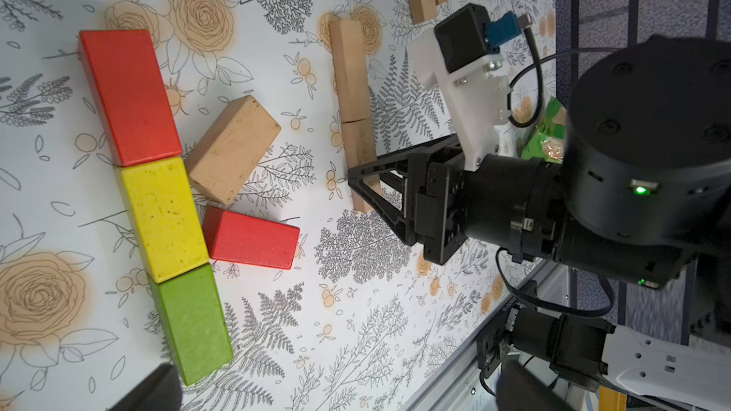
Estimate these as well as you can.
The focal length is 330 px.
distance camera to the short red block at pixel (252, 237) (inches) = 8.1
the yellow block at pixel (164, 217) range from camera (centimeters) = 17.2
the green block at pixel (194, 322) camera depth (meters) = 0.186
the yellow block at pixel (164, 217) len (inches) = 2.3
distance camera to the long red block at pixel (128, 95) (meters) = 0.159
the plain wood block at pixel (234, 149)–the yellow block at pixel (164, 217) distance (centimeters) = 5.2
